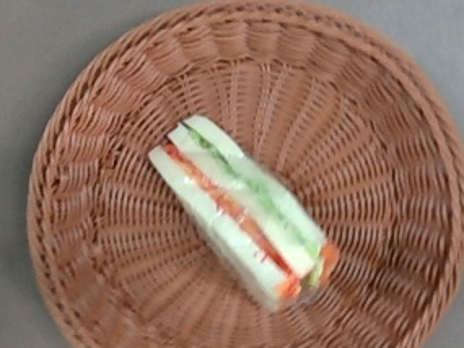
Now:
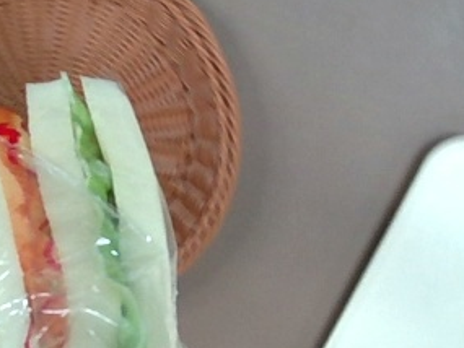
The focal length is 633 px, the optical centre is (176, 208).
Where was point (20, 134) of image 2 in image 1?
moved
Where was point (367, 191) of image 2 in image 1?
out of view
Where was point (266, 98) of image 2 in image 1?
out of view
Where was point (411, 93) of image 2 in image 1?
out of view
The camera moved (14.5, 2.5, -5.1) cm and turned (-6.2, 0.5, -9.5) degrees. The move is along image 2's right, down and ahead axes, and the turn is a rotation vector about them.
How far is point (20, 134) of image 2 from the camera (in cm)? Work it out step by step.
In image 1: it moved, so can't triangulate
Estimated depth ≈ 16.8 cm
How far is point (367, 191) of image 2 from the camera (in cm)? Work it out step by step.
In image 1: out of view, so can't triangulate
Estimated depth ≈ 52.4 cm
